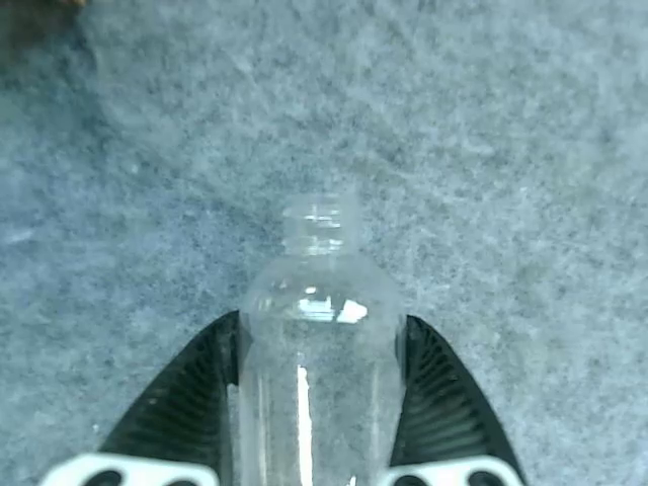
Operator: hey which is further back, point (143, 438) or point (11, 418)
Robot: point (11, 418)
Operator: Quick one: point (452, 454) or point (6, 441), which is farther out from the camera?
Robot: point (6, 441)
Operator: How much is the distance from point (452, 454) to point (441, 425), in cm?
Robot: 0.7 centimetres
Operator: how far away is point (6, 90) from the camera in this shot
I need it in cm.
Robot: 13.5 centimetres
